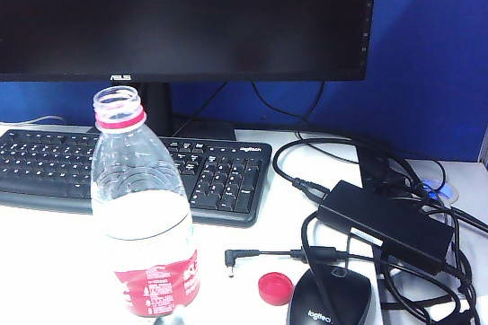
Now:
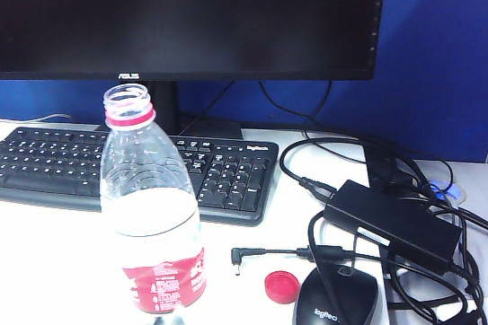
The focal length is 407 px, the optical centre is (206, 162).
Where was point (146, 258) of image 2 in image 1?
[138, 261]
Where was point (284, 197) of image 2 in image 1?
[277, 197]
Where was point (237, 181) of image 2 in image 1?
[230, 183]
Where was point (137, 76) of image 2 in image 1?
[130, 78]
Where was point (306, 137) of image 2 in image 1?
[299, 138]
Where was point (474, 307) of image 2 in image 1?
[467, 307]
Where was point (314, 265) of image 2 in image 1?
[307, 266]
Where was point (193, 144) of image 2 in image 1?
[186, 145]
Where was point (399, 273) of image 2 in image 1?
[392, 273]
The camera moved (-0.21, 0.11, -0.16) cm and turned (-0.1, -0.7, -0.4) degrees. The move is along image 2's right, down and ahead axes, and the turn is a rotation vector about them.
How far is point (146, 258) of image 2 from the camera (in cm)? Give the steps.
Same point in image 1: (138, 261)
Lens distortion: small
Corrected for the turn = (138, 261) rotated by (0.1, 0.7, 0.4) degrees = (142, 260)
Shift in x = 142 − 146 = -4 px, too small to triangulate
Depth ≈ 31.4 cm
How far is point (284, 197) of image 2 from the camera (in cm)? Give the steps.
Same point in image 1: (277, 197)
Lens distortion: small
Corrected for the turn = (277, 197) rotated by (0.1, 0.7, 0.4) degrees = (282, 197)
Shift in x = 282 − 284 = -2 px, too small to triangulate
Depth ≈ 52.5 cm
